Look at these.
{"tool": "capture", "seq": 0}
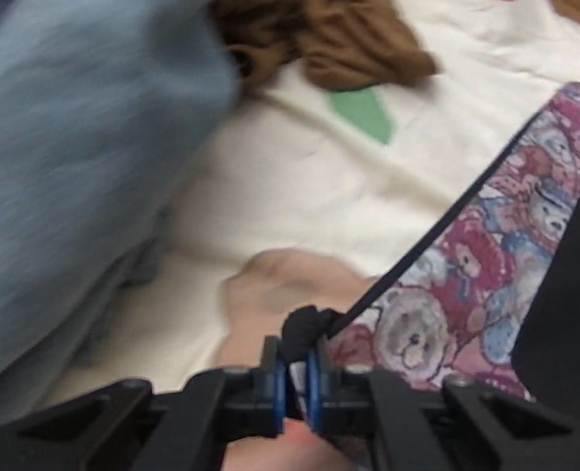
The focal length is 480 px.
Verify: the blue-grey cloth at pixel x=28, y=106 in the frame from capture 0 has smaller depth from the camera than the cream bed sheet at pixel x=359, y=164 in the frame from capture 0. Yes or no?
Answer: Yes.
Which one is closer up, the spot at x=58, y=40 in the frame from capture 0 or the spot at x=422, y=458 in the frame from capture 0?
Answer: The spot at x=422, y=458 in the frame from capture 0.
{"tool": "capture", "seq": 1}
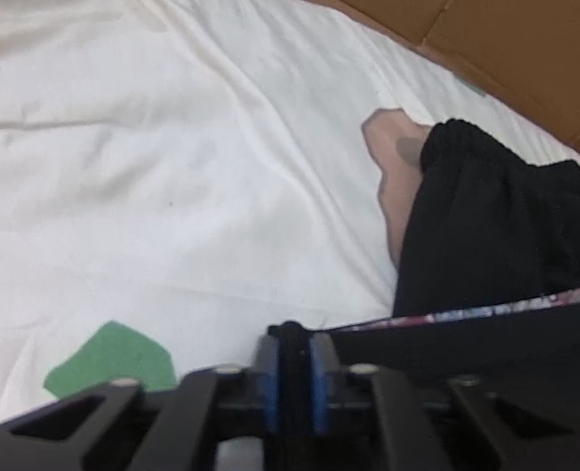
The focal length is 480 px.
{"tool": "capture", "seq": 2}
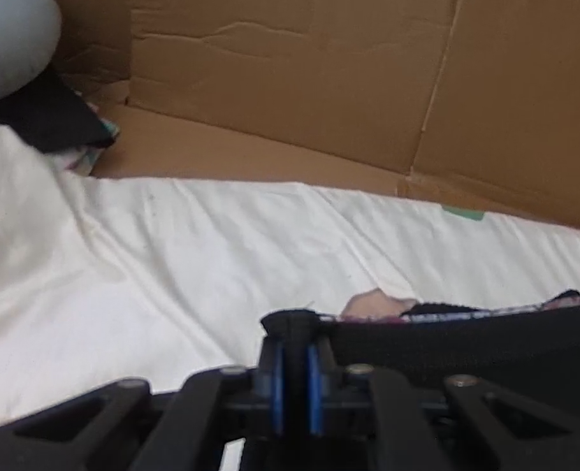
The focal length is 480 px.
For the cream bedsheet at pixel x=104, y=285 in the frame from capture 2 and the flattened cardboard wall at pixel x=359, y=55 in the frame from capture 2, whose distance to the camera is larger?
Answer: The flattened cardboard wall.
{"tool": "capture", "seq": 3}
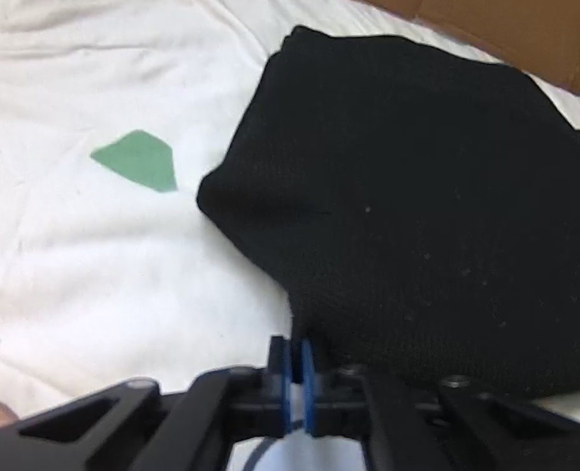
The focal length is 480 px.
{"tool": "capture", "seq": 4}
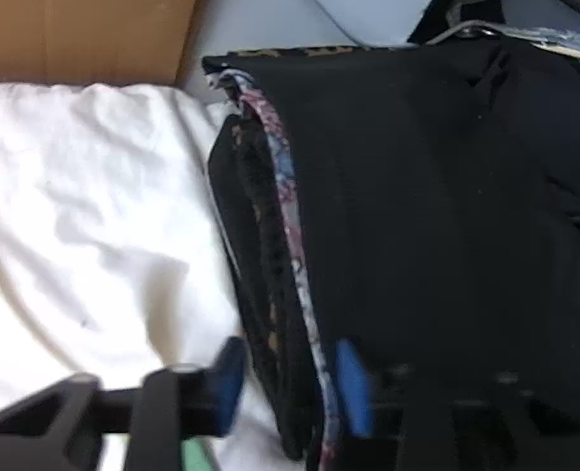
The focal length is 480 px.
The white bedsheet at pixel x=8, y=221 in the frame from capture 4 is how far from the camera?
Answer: 24.8 cm.
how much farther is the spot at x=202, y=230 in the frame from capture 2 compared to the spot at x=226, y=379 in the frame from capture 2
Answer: 21.2 cm.
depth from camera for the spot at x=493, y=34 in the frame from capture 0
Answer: 42.9 cm.
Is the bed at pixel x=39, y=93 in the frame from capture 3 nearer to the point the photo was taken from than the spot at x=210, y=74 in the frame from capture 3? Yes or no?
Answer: Yes.
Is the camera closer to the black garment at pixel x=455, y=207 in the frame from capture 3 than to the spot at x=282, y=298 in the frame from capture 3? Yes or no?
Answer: No.
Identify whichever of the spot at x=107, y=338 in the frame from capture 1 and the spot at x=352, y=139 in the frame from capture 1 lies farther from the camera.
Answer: The spot at x=352, y=139 in the frame from capture 1.
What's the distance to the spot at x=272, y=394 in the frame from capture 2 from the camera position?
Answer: 10.4 cm.
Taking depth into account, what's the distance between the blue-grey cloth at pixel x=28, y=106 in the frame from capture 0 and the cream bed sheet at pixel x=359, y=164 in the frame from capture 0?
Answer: 21.6 cm.
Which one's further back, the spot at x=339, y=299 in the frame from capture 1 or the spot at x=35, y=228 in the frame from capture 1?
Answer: The spot at x=339, y=299 in the frame from capture 1.
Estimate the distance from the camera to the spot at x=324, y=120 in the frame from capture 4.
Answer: 22.0 cm.
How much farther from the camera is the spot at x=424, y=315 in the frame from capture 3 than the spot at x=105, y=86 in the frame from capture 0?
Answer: 3.1 cm.
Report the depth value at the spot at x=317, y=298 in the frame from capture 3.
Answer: 18.1 cm.
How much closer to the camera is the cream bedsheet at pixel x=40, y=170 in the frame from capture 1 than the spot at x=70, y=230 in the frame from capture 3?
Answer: 3.4 cm.
